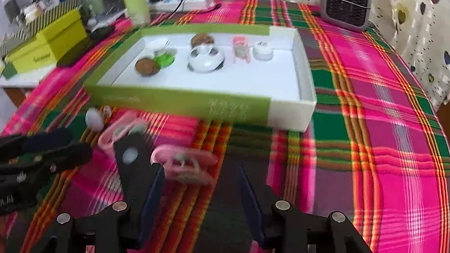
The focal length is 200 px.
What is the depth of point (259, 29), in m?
0.23
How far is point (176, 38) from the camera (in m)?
0.28
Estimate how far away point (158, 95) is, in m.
0.18
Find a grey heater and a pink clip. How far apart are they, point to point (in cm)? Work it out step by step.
Grey heater: pixel (342, 12), depth ≈ 27.2 cm
Pink clip: pixel (183, 164), depth ≈ 13.9 cm
Difference across the image ≈ 39.1 cm
Depth difference = 27.2 - 13.9 = 13.3 cm
Total distance = sqrt(difference across the image^2 + depth difference^2) = sqrt(39.1^2 + 13.3^2) = 41.3 cm
